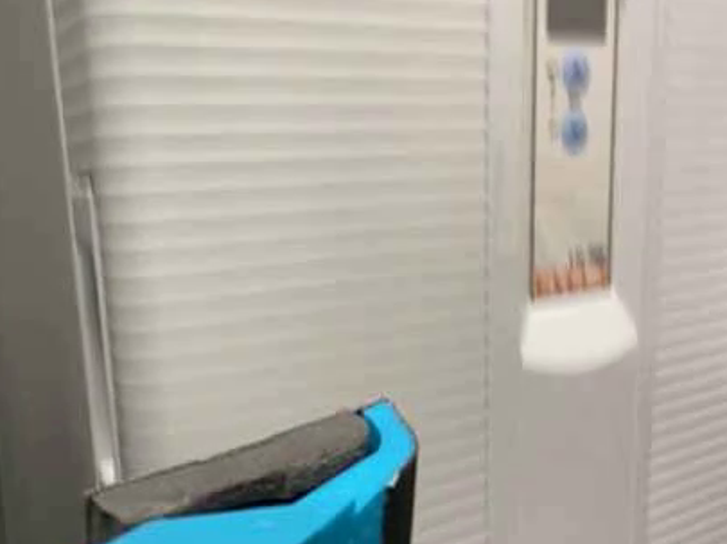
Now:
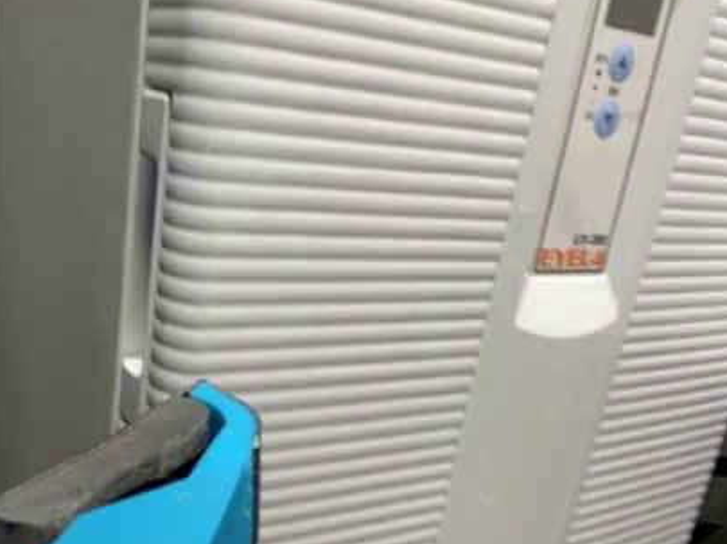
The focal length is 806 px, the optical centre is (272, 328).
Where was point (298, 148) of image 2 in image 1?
[243, 205]
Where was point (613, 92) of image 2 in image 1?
[574, 104]
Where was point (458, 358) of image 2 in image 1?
[467, 401]
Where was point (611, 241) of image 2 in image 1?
[611, 256]
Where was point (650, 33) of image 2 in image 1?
[601, 40]
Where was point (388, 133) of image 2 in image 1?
[337, 177]
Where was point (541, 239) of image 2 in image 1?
[531, 264]
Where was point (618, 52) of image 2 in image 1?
[570, 64]
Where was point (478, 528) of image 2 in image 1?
out of view
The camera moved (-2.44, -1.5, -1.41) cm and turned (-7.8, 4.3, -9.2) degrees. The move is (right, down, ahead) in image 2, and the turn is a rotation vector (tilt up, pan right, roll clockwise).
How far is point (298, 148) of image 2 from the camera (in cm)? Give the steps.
Same point in image 1: (243, 205)
Lens distortion: small
With the camera's turn undone = (243, 205) rotated by (7.8, -4.3, 9.2) degrees = (210, 81)
Shift in x = 210 - 298 = -88 px
Pixels from centre = 210 - 272 = -62 px
Depth = (focal length × move right - pixels from centre × move ahead) / shift = (806 × (-2.44) - (-62) × (-1.41)) / (-88) = (-1966.64 - 87.42) / (-88) = -2054.06 / (-88) = 23.3 cm
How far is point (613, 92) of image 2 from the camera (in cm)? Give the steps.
Same point in image 1: (574, 104)
Lens distortion: small
With the camera's turn undone = (574, 104) rotated by (7.8, -4.3, 9.2) degrees = (559, 37)
Shift in y = 37 - 92 = -55 px
Pixels from centre = 37 - 328 = -291 px
Depth = (focal length × move down - pixels from centre × move ahead) / shift = (806 × (-1.5) - (-291) × (-1.41)) / (-55) = (-1209 - 410.31) / (-55) = -1619.31 / (-55) = 29.4 cm
